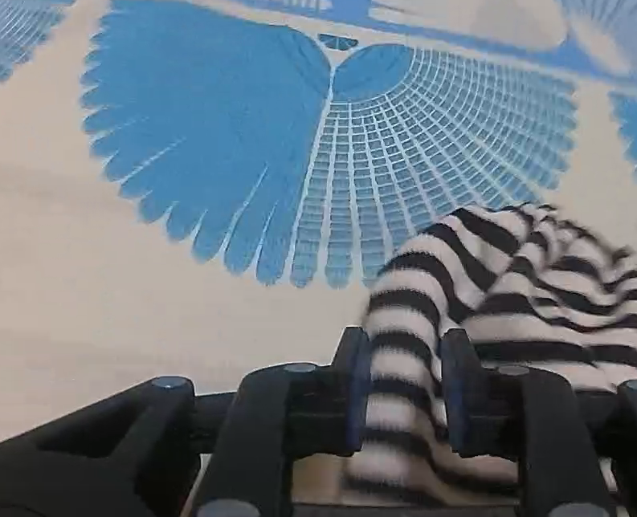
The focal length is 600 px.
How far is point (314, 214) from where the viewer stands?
0.25 m

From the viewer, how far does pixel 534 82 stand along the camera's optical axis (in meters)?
0.30

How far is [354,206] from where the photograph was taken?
0.25 metres

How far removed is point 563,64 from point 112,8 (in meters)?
0.25

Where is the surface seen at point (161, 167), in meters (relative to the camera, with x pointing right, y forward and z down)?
(-0.068, 0.248, -0.038)

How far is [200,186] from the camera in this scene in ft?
0.81

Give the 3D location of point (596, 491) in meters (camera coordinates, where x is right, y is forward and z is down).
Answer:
(0.033, 0.063, 0.029)

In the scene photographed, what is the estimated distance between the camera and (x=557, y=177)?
268 millimetres

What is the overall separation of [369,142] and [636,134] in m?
0.15

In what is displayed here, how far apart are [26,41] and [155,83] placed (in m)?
0.08

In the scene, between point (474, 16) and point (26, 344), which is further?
point (474, 16)

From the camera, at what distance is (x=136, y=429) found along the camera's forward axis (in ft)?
0.28

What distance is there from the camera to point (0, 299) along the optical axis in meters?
0.21

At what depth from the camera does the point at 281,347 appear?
0.22 metres

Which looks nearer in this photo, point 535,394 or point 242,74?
point 535,394

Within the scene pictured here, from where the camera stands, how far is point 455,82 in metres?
0.29

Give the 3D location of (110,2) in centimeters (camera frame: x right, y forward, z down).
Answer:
(-11.7, 28.8, -13.4)

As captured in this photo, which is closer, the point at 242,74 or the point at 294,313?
the point at 294,313

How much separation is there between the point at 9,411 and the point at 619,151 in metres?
0.31

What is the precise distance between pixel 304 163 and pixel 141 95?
3.34 inches

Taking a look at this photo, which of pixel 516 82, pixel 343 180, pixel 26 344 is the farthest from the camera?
pixel 516 82

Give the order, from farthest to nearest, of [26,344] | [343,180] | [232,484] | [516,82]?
1. [516,82]
2. [343,180]
3. [26,344]
4. [232,484]

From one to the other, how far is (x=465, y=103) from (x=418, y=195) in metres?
0.07
